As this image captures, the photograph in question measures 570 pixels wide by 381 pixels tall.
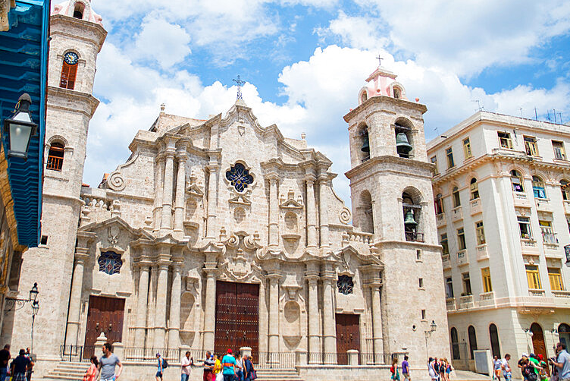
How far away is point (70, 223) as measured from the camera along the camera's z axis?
70.6 feet

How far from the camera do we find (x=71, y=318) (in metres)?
21.4

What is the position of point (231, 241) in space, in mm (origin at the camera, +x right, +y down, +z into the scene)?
(-2790, 2647, 26533)

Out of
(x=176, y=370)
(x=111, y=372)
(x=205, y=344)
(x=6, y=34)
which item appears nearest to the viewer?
(x=6, y=34)

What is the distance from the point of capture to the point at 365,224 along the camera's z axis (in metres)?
32.1

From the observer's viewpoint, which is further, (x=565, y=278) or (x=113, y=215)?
(x=565, y=278)

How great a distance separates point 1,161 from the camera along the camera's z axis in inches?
420

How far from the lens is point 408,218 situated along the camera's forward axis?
30910mm

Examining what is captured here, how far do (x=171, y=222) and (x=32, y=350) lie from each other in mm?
8498

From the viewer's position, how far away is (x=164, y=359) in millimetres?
19275

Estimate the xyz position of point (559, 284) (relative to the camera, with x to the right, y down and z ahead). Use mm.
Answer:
(16367, 5576, 32127)

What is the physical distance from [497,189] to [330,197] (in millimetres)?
10830

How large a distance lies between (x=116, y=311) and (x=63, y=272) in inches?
141

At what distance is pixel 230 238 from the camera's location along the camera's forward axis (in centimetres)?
2658

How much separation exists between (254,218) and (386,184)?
810 centimetres

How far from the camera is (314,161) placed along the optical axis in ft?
98.4

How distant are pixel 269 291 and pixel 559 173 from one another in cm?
2144

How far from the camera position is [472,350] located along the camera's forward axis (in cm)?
3306

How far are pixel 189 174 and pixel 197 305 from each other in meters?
6.86

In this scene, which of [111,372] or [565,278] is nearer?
[111,372]

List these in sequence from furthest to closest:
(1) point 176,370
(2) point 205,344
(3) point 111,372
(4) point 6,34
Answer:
(2) point 205,344 → (1) point 176,370 → (3) point 111,372 → (4) point 6,34

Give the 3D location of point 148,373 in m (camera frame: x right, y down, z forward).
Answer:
(-5.12, 6.84, 19.21)
